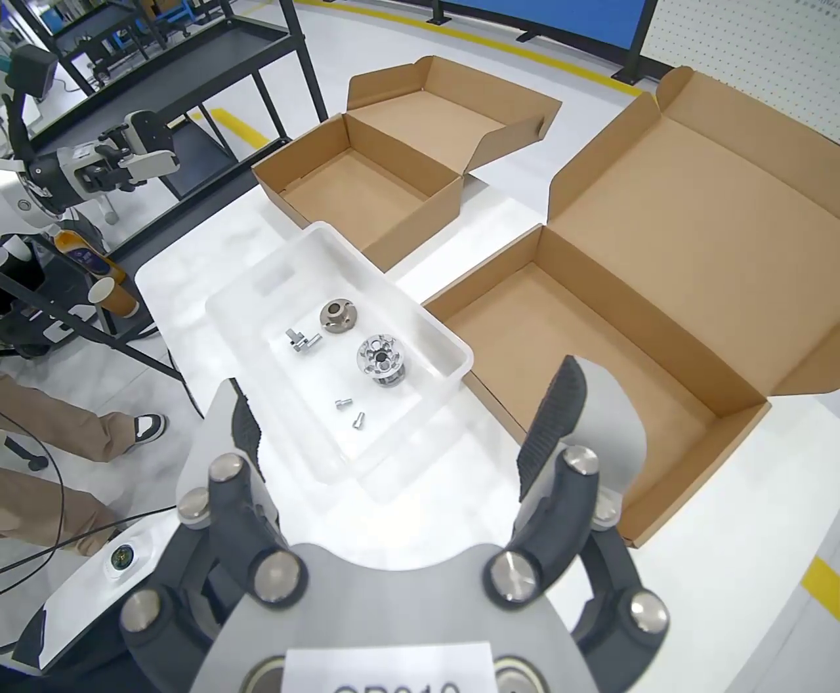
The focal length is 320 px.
Can you tell me which is farther away, the bottle or the screws?
Answer: The bottle
teleop here, will the hub fit between the pads at 8.2 centimeters open? Answer yes or no.
Answer: Yes
